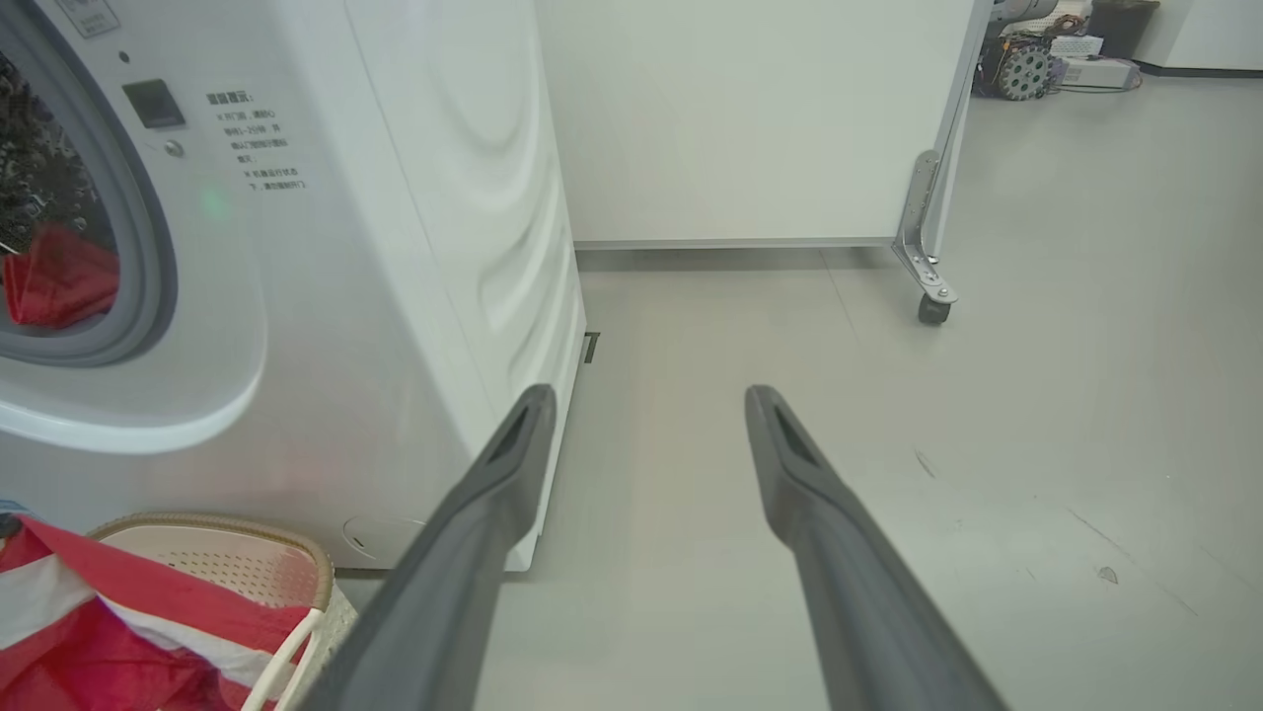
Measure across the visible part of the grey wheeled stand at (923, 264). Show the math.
Physical size ≈ 26.6 cm
Opposite edges: (912, 175), (931, 324)
Size in the image = √((931 − 912)² + (324 − 175)²) = 150 px
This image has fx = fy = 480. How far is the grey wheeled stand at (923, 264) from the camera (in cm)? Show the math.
Distance from the camera = focal length × physical size / size in the image = 480 × 26.6 / 150 = 85.1 cm
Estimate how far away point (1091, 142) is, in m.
1.51
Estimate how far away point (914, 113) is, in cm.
76.0
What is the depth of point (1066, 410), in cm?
66.4
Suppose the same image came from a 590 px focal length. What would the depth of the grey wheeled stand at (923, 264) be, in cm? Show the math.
Distance from the camera = focal length × physical size / size in the image = 590 × 26.6 / 150 = 104.6 cm
